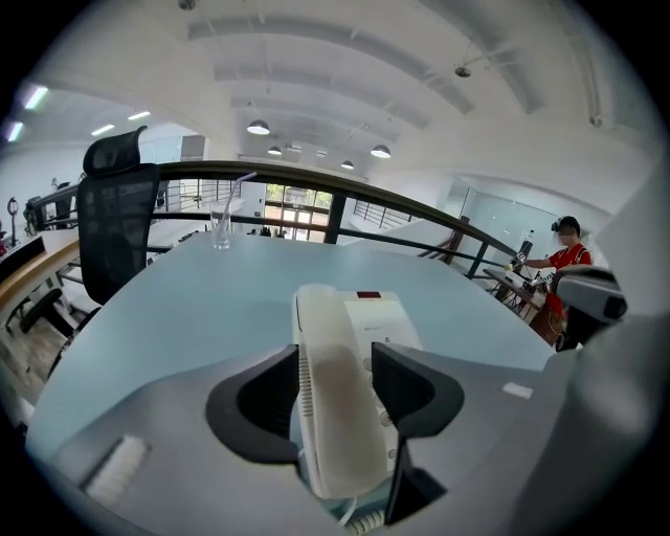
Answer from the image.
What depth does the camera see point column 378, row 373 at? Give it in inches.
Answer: 3.5 inches
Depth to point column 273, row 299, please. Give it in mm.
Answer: 280 millimeters
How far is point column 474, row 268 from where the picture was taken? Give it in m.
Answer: 1.125 meters
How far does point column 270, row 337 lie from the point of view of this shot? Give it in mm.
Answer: 207 millimeters
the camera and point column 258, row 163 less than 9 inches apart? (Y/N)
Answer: N
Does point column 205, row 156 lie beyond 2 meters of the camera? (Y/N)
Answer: Y
